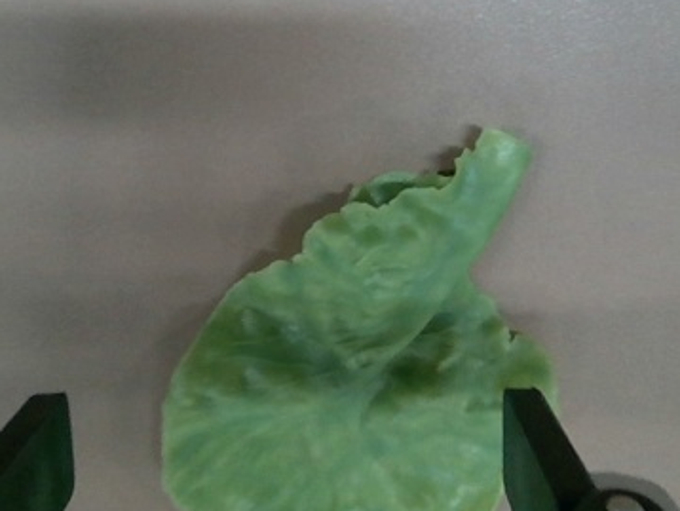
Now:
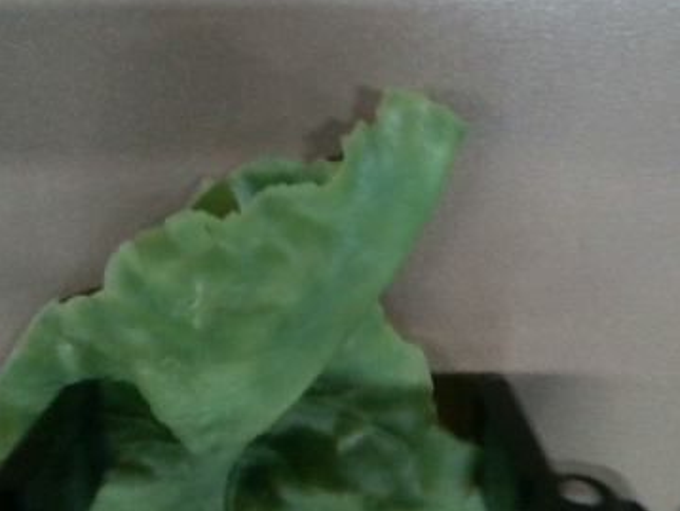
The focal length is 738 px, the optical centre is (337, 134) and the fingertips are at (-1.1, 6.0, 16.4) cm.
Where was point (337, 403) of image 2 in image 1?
[438, 337]
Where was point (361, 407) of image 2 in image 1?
[457, 340]
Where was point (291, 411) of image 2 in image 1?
[413, 346]
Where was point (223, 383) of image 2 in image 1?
[371, 318]
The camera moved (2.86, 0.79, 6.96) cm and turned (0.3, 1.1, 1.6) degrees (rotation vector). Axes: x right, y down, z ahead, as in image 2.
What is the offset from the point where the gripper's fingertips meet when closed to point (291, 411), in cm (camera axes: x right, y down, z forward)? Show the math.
Match in image 1: (413, 346)
Lens distortion: small
Without the rotation = (413, 346) rotated by (-0.3, -1.1, -1.6) degrees = (405, 348)
Shift in x = 405 - 291 = 114 px
Pixels from centre = 405 - 337 = 68 px
Depth = (focal length × move right - pixels from centre × move ahead) / shift = (738 × 2.86 - 68 × 6.96) / 114 = (2110.68 - 473.28) / 114 = 1637.4 / 114 = 14.4 cm
Right of the camera = (x - centre x) × depth / focal length = (291 - 337) × 14.4 / 738 = -0.9 cm
Down from the camera = (y - centre y) × depth / focal length = (411 - 134) × 14.4 / 738 = 5.4 cm
Offset = (right, down, depth) - fingertips = (-0.9, 5.4, 14.4) - (-1.1, 6.0, 16.4) = (0.2, -0.6, -2.0) cm
Would the fingertips close on that exact spot? yes
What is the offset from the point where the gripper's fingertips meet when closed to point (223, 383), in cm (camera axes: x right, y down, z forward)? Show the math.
Match in image 1: (371, 318)
Lens distortion: small
Without the rotation = (371, 318) rotated by (-0.3, -1.1, -1.6) degrees = (362, 321)
Shift in x = 362 - 223 = 139 px
Pixels from centre = 362 - 337 = 25 px
Depth = (focal length × move right - pixels from centre × move ahead) / shift = (738 × 2.86 - 25 × 6.96) / 139 = (2110.68 - 174) / 139 = 1936.68 / 139 = 13.9 cm
Right of the camera = (x - centre x) × depth / focal length = (223 - 337) × 13.9 / 738 = -2.1 cm
Down from the camera = (y - centre y) × depth / focal length = (383 - 134) × 13.9 / 738 = 4.7 cm
Offset = (right, down, depth) - fingertips = (-2.1, 4.7, 13.9) - (-1.1, 6.0, 16.4) = (-1.0, -1.3, -2.5) cm
Would the fingertips close on that exact spot? maybe
